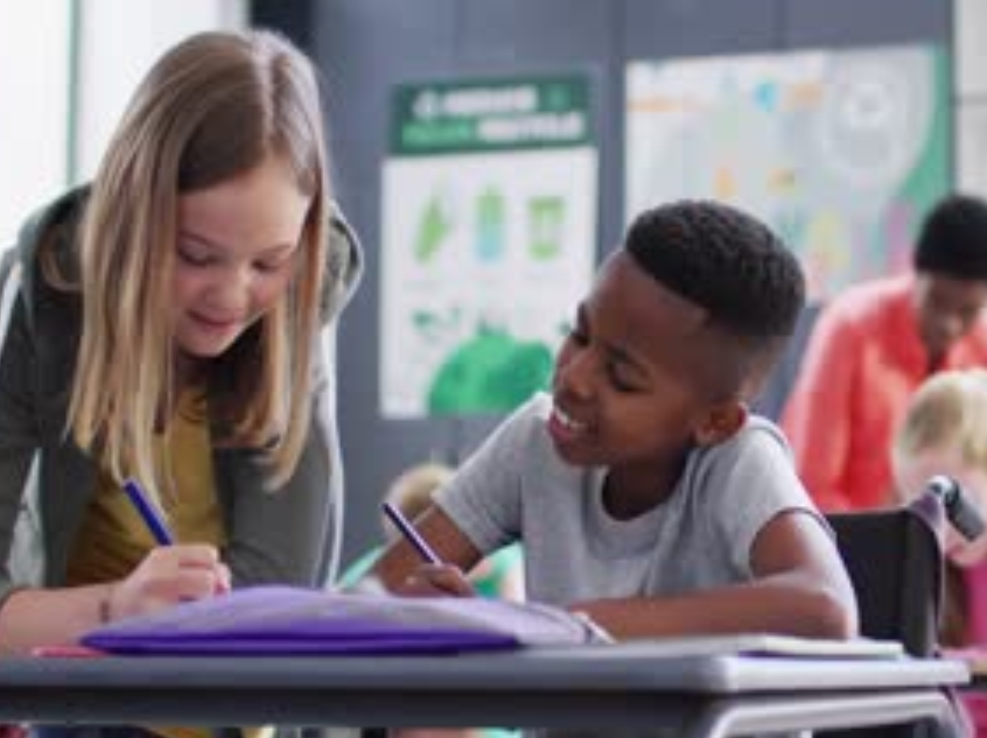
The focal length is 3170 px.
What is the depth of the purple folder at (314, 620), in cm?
161.7
